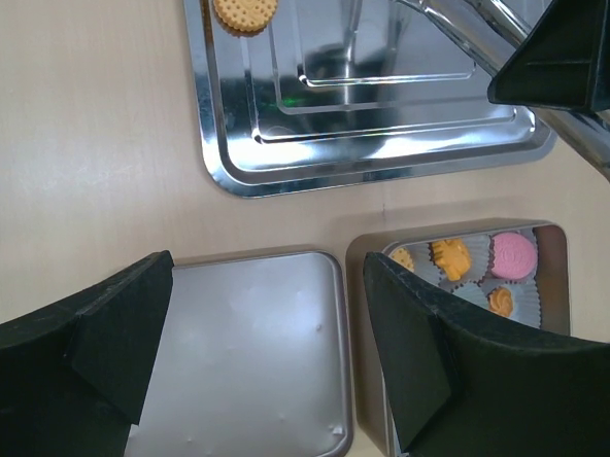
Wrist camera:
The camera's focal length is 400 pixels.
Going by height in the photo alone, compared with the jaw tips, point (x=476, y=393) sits lower.
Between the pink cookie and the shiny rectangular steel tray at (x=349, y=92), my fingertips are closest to the shiny rectangular steel tray.
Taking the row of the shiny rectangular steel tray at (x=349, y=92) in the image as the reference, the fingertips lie below it.
